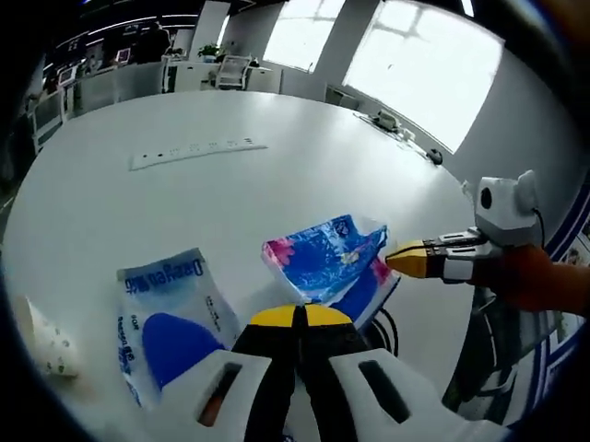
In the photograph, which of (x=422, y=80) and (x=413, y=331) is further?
(x=422, y=80)

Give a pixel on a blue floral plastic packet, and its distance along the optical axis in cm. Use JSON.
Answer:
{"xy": [324, 261], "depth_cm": 16.2}

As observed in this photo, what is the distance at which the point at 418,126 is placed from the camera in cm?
177.0

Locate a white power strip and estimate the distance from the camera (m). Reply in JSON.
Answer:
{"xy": [197, 151], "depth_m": 0.316}

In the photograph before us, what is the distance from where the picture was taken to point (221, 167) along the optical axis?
0.31 m

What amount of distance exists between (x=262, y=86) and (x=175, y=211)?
11.286 feet

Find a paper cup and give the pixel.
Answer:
(44,337)

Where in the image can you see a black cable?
(394, 324)

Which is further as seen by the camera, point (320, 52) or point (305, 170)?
point (320, 52)

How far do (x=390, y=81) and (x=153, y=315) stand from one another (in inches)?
108.88

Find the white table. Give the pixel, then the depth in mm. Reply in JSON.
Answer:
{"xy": [277, 185], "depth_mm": 317}

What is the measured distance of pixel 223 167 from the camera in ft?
1.01

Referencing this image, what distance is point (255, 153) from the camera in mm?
370

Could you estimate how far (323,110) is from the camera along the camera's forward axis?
2.934ft

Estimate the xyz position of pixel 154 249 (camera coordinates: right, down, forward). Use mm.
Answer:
(-163, 33, 170)

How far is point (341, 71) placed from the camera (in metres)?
2.19

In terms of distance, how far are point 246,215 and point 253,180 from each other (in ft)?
0.27

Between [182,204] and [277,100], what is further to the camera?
[277,100]

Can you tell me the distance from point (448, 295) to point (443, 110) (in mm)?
2250

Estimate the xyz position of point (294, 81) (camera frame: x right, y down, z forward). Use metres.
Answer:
(-0.111, -2.451, 2.831)

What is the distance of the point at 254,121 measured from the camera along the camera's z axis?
501 mm

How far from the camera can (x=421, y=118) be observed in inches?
67.61
